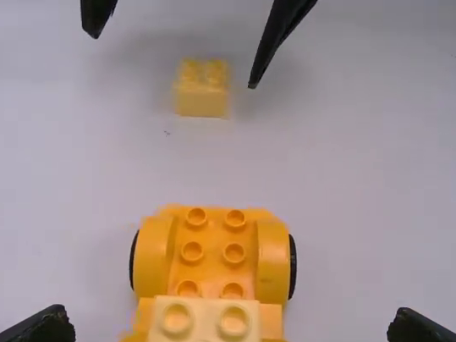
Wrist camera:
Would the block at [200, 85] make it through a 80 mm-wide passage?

yes

